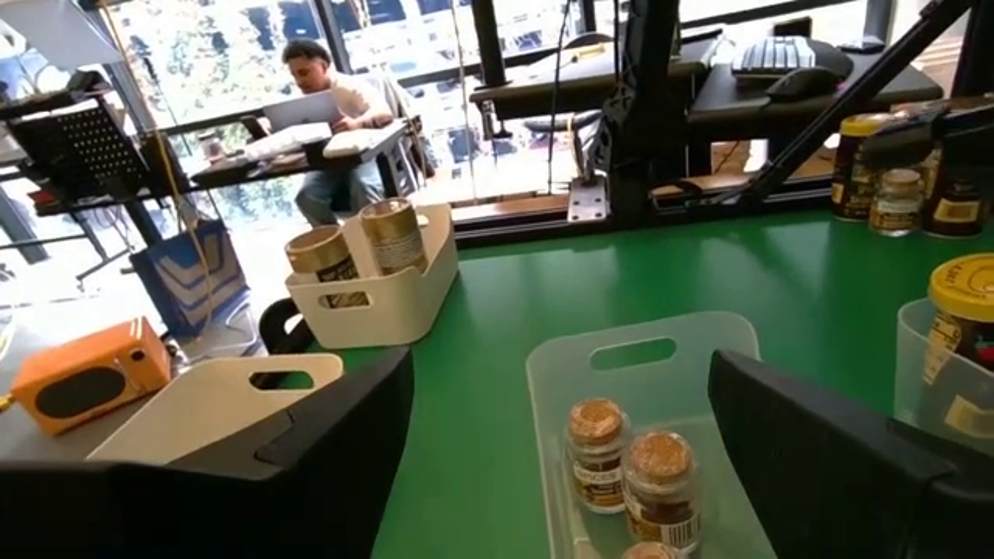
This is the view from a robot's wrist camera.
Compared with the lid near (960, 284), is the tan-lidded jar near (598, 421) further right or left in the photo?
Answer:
Left.
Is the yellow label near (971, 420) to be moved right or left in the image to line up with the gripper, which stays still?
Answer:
Left.
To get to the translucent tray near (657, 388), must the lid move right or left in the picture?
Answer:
Left.
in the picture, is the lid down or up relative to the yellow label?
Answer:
Up.
